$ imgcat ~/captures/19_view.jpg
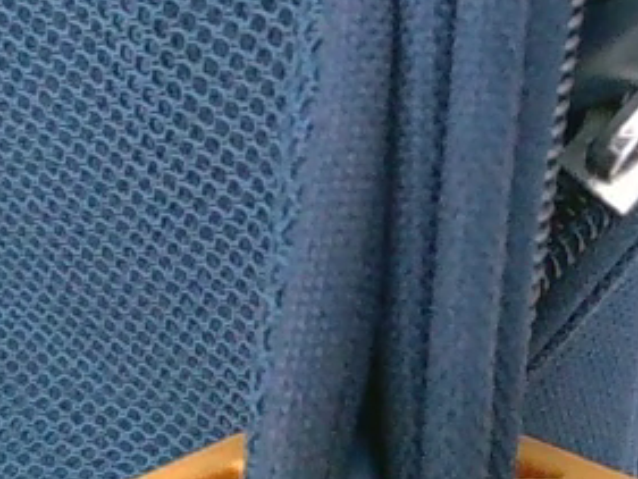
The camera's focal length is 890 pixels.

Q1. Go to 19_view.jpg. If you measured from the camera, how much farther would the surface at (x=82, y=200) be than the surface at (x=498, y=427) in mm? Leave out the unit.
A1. 33

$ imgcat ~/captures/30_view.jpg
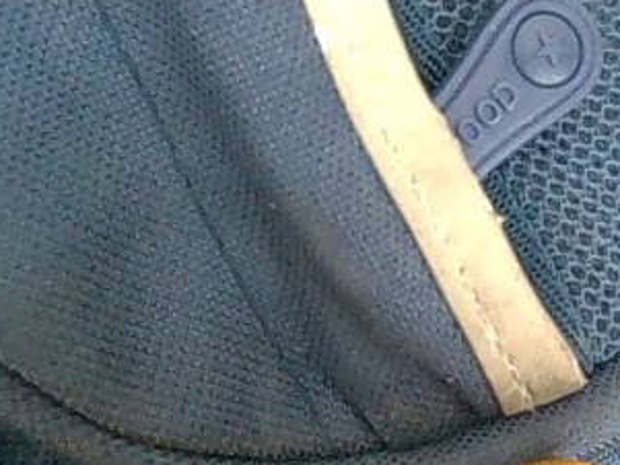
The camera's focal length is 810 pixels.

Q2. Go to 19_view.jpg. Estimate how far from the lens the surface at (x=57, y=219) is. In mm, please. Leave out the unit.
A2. 101

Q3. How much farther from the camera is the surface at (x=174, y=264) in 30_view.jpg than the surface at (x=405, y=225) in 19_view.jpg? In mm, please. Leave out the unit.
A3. 22

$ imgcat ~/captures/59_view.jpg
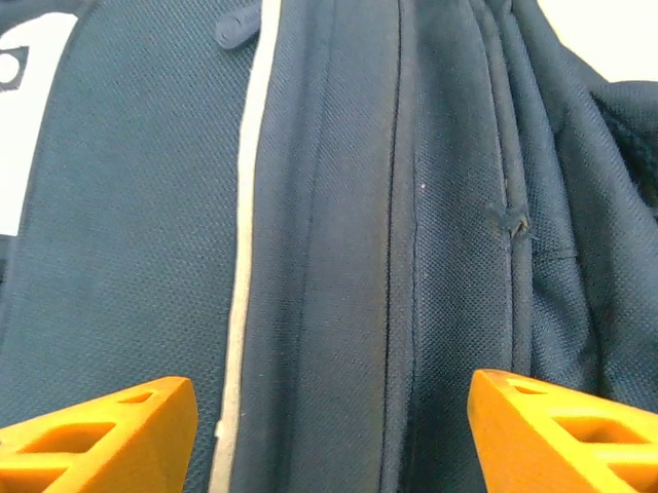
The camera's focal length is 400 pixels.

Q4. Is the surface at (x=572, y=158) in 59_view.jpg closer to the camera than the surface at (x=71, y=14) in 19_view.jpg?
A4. no

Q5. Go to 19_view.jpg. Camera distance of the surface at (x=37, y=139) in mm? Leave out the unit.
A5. 98

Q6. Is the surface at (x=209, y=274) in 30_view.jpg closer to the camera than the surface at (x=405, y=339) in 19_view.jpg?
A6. no

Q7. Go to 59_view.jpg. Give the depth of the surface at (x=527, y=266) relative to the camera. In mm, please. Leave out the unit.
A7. 106

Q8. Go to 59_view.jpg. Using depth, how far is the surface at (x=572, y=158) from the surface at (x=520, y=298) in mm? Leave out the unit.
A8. 44

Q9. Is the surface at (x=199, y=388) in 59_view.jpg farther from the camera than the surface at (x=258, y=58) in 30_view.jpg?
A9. yes

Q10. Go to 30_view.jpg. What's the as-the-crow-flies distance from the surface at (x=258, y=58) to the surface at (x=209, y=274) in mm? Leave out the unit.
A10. 23

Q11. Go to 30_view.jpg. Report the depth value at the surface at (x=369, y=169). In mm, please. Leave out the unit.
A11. 80

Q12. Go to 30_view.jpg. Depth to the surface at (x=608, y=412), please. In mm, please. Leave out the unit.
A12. 83

